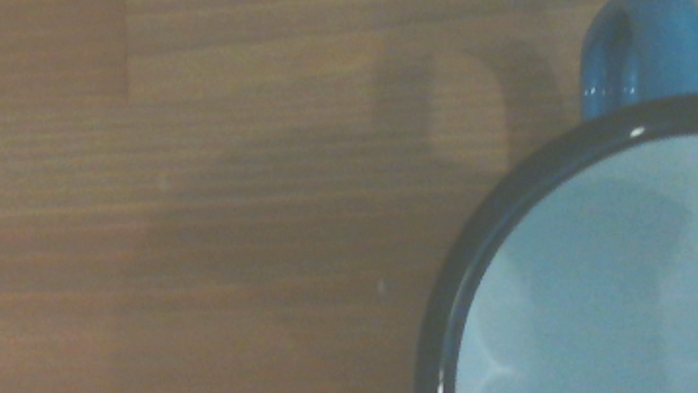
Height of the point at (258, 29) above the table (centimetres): 0.0
